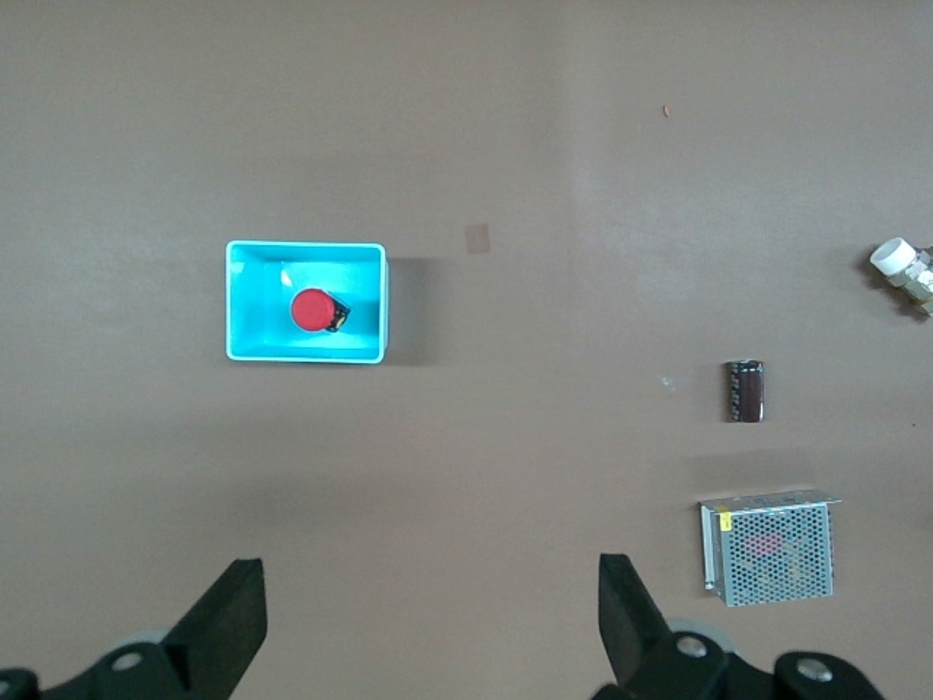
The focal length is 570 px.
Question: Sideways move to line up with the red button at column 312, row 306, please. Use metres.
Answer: 0.131 left

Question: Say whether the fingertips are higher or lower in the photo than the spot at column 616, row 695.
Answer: higher

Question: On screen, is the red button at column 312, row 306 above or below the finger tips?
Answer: above

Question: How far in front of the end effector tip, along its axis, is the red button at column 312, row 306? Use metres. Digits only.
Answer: 0.346

